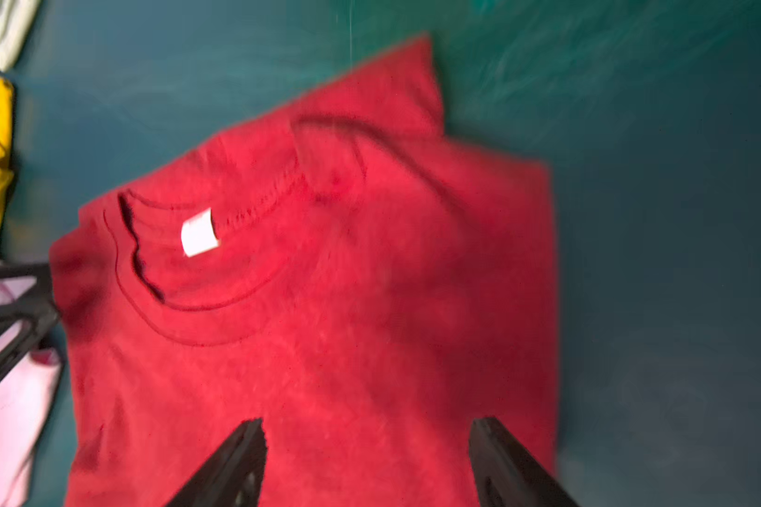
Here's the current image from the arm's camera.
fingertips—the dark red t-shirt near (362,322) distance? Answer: about 5.9 centimeters
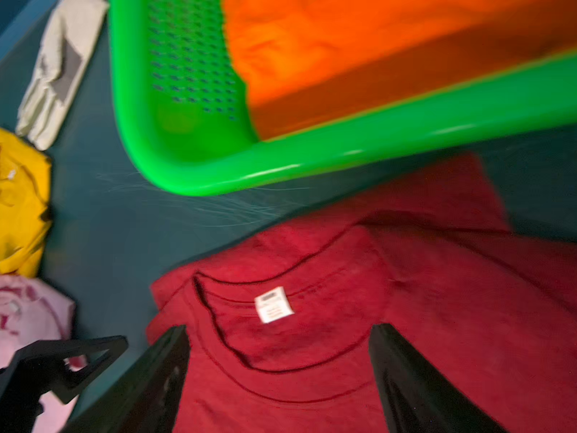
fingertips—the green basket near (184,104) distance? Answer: about 14.9 centimeters
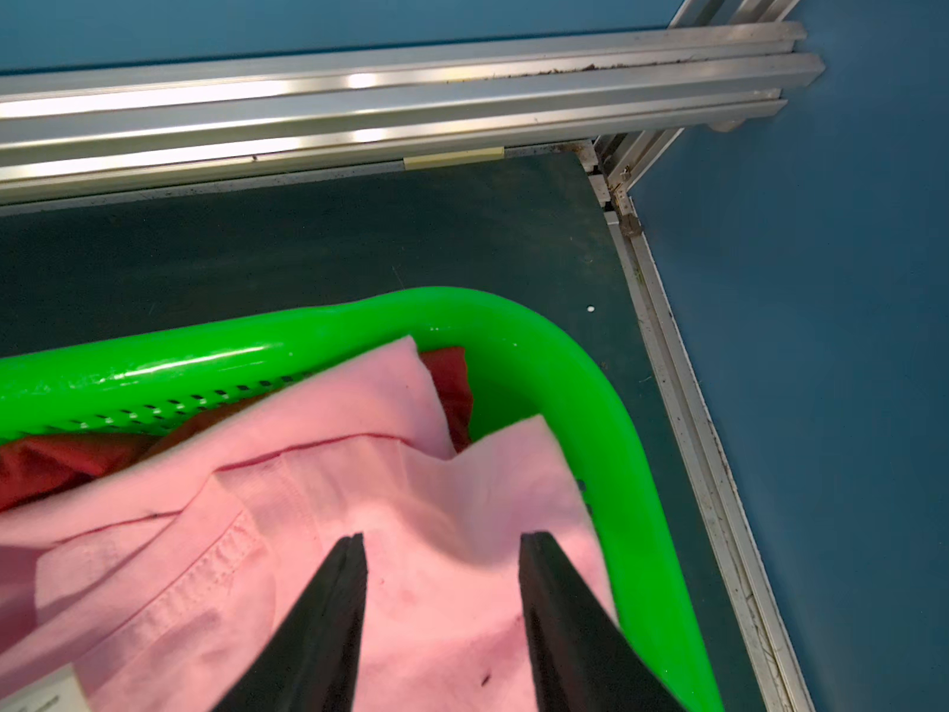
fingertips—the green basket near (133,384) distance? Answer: about 12.0 centimeters
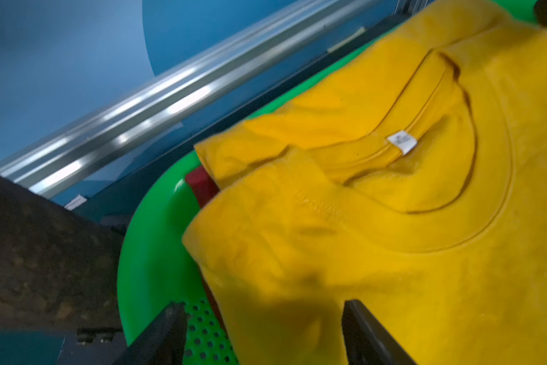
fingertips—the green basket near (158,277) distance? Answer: about 7.1 centimeters
